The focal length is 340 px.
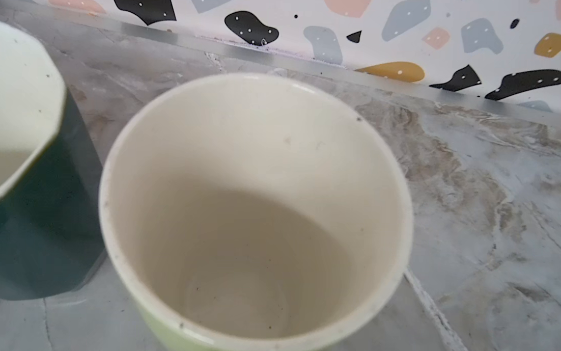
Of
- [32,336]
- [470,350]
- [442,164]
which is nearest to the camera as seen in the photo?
[32,336]

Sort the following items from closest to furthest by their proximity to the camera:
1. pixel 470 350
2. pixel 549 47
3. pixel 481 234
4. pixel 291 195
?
pixel 291 195
pixel 470 350
pixel 481 234
pixel 549 47

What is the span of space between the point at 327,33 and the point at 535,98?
7.88 inches

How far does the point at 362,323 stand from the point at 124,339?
155 mm

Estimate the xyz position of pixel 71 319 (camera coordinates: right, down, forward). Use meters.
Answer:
(-0.116, 0.075, 0.173)

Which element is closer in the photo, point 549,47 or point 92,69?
point 92,69

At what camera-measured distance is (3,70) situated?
0.12m

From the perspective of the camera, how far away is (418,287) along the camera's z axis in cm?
22.2

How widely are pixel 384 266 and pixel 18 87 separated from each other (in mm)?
146

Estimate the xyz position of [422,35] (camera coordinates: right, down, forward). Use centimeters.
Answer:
(11.8, -10.9, 31.5)

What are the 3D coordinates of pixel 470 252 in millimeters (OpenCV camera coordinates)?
(125, 50, 242)

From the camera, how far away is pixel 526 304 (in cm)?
23.0

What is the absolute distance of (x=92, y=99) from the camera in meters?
0.25

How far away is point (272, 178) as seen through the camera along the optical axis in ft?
0.43

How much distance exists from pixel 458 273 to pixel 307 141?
169 millimetres

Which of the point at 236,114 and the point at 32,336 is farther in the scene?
the point at 32,336

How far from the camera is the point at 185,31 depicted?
32.8 centimetres

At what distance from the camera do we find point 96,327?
0.570 ft

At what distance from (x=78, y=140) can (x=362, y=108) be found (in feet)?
0.74

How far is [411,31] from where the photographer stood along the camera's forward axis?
1.025 ft

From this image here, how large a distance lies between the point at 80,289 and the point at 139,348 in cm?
4.7

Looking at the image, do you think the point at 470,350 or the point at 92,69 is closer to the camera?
the point at 470,350

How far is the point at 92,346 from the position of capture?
0.17 m
